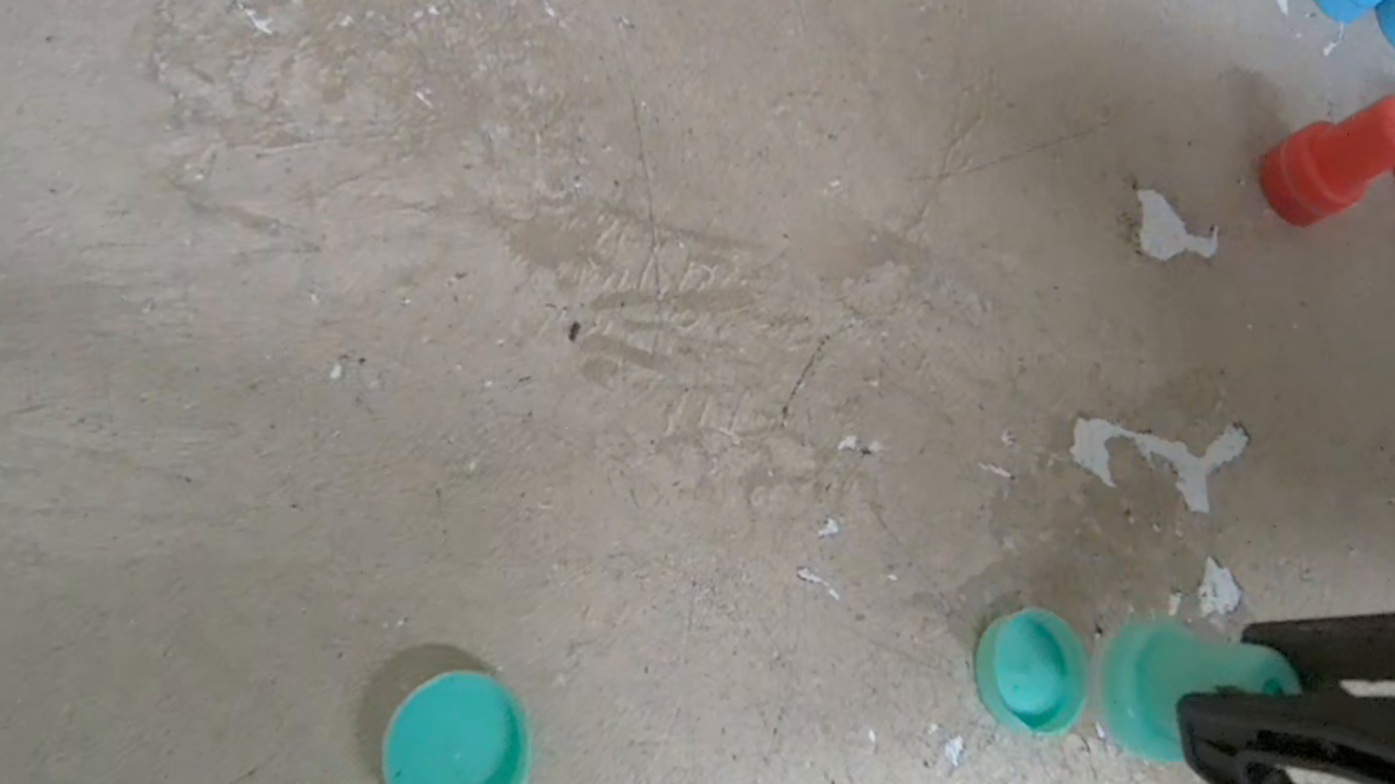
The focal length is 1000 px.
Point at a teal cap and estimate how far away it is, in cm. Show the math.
Location: (457, 734)
Edge pixels: (383, 749), (528, 749)
Apparent size = 528 - 383 = 145 px
Physical size ≈ 2.6 cm
Distance = focal length * physical size / apparent size = 1000 * 2.6 / 145 = 17.9 cm
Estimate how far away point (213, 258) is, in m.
0.194
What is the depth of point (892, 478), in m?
0.236
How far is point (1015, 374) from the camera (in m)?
0.257
